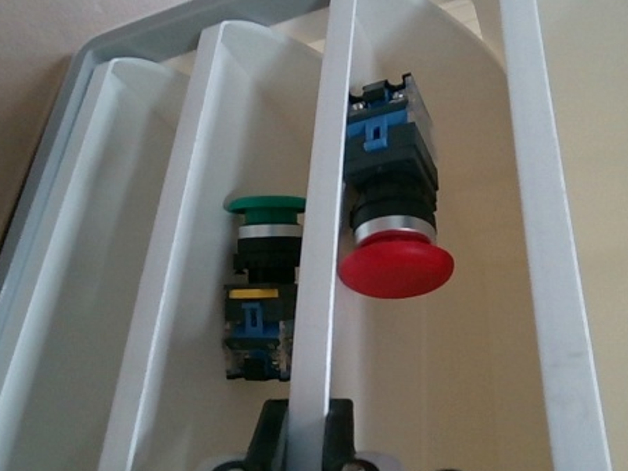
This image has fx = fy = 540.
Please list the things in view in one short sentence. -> A green-capped button, a red-capped button, a pale divided tray and dark gripper fingers are in view.
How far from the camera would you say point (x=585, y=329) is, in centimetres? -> I'd say 12.8 cm.
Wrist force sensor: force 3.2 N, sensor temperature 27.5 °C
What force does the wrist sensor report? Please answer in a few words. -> 3.2 N
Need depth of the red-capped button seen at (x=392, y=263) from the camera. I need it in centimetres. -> Estimated at 17.3 cm.
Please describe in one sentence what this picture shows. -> The picture shows a pale, divided tray holding two push-button switches, one with a green cap and one with a red cap, with dark gripper fingers visible at the bottom edge.
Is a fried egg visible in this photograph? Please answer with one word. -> No
